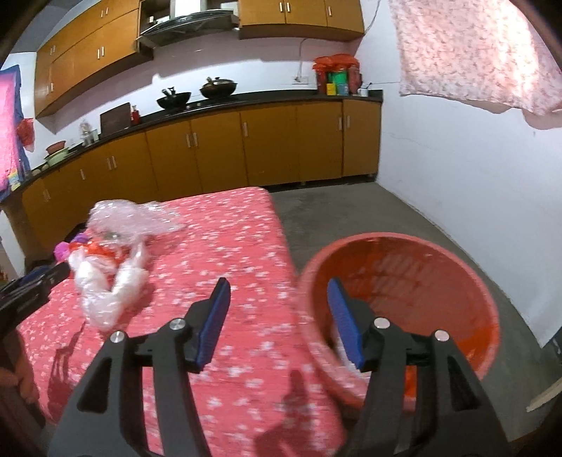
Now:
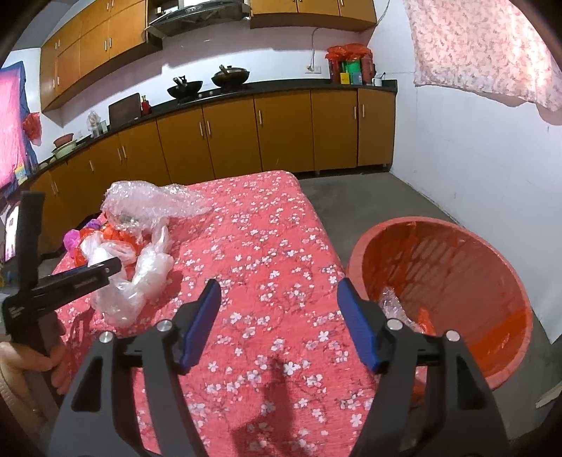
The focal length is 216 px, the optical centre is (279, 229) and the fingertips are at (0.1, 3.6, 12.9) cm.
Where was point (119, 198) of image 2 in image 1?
[102, 217]
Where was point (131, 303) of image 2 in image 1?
[111, 310]
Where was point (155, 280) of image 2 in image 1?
[130, 291]
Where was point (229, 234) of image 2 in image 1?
[198, 250]
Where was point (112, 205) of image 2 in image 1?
[95, 223]
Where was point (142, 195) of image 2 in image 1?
[122, 214]
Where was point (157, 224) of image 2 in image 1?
[134, 241]
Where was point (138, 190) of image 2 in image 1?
[118, 210]
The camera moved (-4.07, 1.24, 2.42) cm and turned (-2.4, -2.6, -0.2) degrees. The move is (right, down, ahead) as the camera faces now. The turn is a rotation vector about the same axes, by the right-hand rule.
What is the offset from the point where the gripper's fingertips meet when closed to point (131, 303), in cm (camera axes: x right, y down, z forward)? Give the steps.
Match in image 1: (111, 310)
Lens distortion: too large to triangulate
Depth by eye ≈ 17.0 cm
Right of the camera ≈ -14.9 cm
Down from the camera ≈ 7.4 cm
From the fingertips = (right, down, depth) - fingertips = (-14.9, 7.4, 17.0) - (0.1, 3.6, 12.9) = (-15.0, 3.8, 4.1) cm
Would closing now pinch that exact spot? no
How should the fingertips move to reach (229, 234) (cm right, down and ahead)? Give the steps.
Match in image 1: (198, 250)
Lens distortion: too large to triangulate
Depth by eye ≈ 30.8 cm
Right of the camera ≈ -7.3 cm
Down from the camera ≈ 0.7 cm
From the fingertips = (right, down, depth) - fingertips = (-7.3, 0.7, 30.8) - (0.1, 3.6, 12.9) = (-7.4, -2.9, 17.9) cm
Would closing now pinch that exact spot? no
